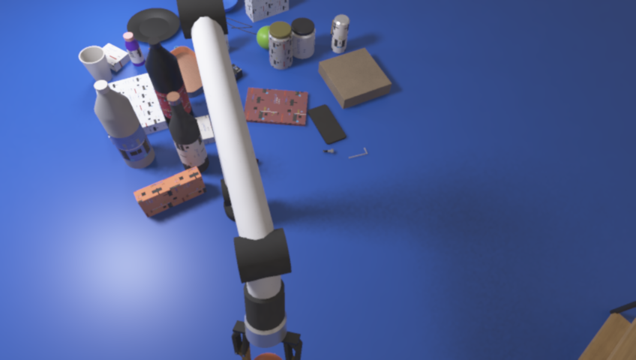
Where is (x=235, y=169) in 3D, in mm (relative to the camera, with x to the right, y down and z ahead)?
(-133, -16, 690)

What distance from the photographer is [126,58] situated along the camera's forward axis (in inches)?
57.89

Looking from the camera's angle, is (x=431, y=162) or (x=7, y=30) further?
(x=7, y=30)

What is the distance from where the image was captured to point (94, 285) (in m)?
1.09

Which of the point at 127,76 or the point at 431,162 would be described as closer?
the point at 431,162

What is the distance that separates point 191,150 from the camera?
1.17 m

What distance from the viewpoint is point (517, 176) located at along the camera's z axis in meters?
1.34

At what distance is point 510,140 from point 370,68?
52.3 centimetres

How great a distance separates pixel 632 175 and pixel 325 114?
100.3cm

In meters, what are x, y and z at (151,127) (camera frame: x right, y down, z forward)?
(-0.516, -0.161, 1.319)

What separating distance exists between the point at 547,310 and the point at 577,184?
44.0 centimetres

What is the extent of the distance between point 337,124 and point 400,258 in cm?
48.1

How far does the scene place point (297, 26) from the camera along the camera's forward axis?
1.46m

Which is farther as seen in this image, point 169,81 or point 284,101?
point 284,101

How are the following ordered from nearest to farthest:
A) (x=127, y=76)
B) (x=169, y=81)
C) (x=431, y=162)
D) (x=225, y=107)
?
(x=225, y=107)
(x=169, y=81)
(x=431, y=162)
(x=127, y=76)

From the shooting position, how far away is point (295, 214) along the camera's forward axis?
1.23 metres

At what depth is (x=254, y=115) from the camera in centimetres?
138.5

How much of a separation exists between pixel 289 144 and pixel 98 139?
589 mm

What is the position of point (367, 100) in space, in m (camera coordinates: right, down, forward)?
(0.170, -0.273, 1.457)

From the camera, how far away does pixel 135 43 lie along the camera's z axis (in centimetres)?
140.8

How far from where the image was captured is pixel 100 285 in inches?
42.99

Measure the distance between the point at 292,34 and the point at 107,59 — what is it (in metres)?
0.63

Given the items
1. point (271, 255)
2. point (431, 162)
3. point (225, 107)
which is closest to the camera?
point (271, 255)
